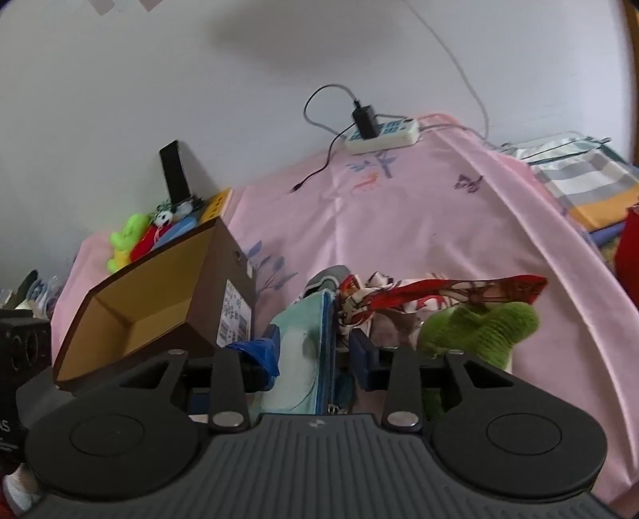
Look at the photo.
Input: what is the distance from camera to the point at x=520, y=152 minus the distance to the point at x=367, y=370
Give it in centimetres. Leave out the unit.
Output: 48.0
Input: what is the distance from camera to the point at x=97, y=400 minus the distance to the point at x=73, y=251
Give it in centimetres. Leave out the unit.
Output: -78.4
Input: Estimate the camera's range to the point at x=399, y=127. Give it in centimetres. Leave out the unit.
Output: 57.8
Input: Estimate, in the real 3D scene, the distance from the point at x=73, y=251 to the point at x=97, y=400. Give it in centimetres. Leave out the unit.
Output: 117.0
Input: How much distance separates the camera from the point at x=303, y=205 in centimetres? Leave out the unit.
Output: 55.3
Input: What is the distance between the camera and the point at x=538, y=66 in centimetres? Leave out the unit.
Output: 51.5
